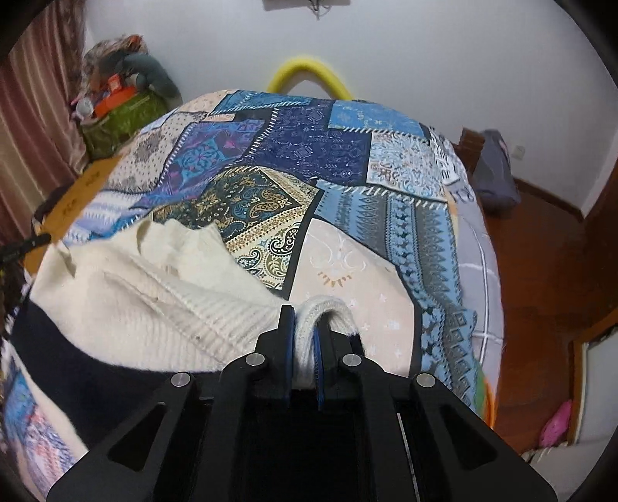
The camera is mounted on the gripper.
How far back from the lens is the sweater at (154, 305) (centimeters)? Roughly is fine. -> approx. 16 cm
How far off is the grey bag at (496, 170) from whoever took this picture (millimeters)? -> approx. 789 mm
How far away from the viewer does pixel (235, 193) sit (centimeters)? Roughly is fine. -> approx. 25 cm
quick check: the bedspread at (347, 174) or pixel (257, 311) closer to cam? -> pixel (257, 311)
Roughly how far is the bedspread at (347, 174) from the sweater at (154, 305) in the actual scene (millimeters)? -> approx. 303 mm
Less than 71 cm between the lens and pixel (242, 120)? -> yes
